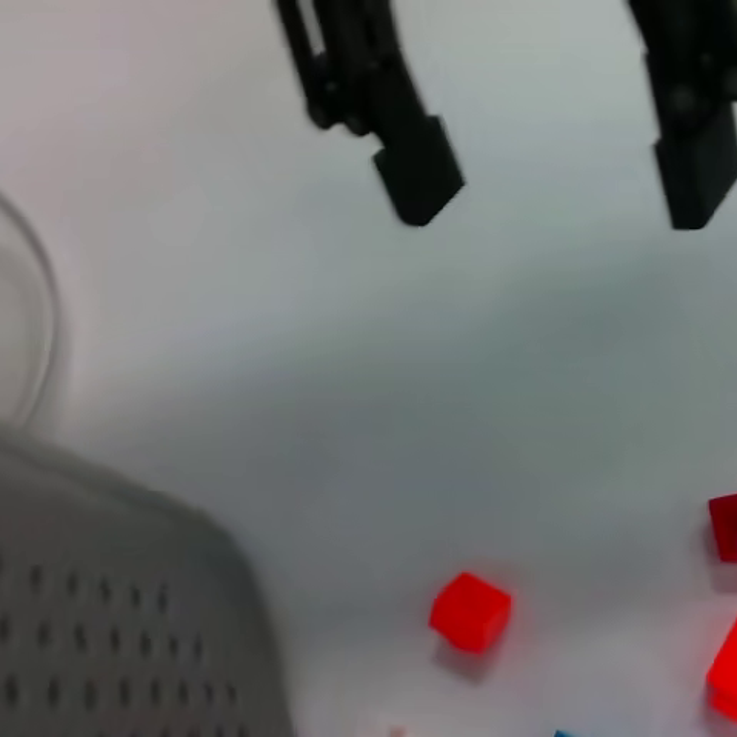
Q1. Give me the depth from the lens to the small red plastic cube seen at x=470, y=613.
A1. 23.7 centimeters

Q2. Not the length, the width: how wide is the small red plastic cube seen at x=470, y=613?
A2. 2.0 centimeters

